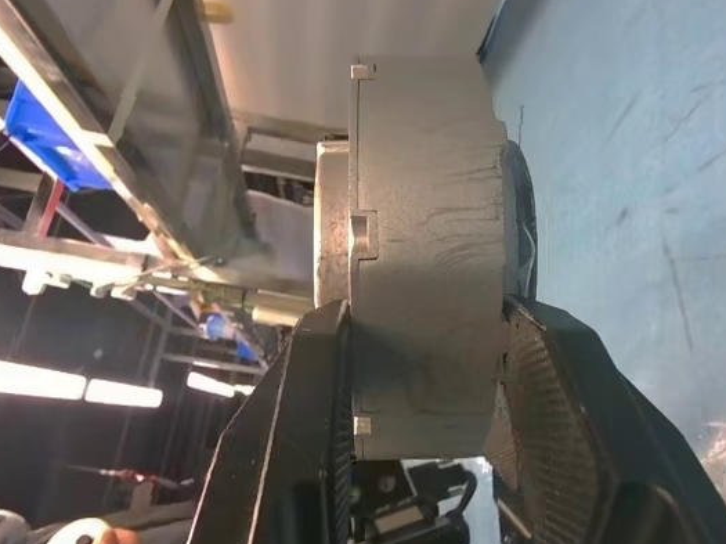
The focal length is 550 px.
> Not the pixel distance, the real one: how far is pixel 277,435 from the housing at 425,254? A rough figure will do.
~0.04 metres
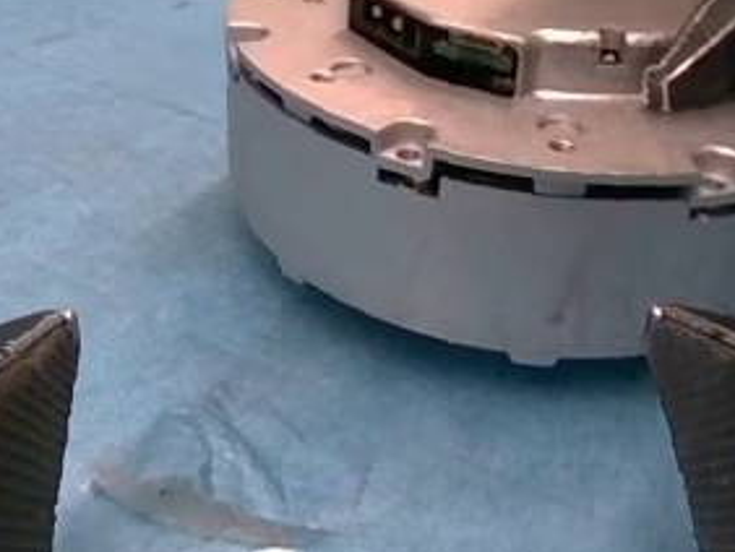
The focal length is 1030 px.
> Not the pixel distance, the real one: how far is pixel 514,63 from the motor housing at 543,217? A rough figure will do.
~0.02 metres
